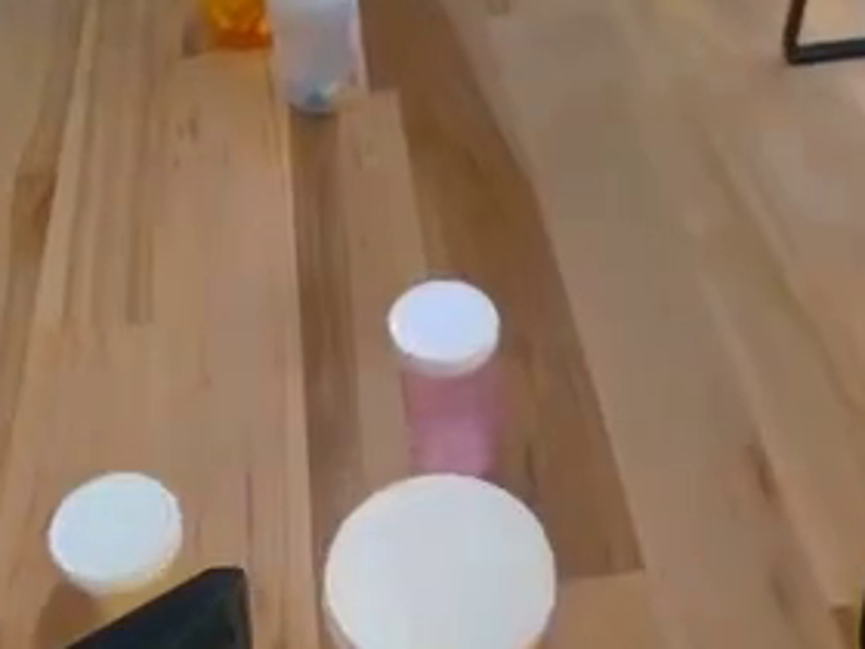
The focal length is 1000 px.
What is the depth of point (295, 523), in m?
0.278
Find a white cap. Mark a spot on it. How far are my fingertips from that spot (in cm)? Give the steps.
Where the fingertips would meet: pixel (568, 606), depth ≈ 10.9 cm
White cap: pixel (440, 554), depth ≈ 19.5 cm
Ahead = object depth − fingertip depth = 19.5 − 10.9 = 8.6 cm
Right of the fingertips ≈ -1.7 cm
Down from the fingertips ≈ 0.5 cm
Distance = √(ahead² + right² + down²) = √(8.6² + (-1.7)² + 0.5²) = 8.8 cm
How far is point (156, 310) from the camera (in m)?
0.329
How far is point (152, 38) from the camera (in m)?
0.426
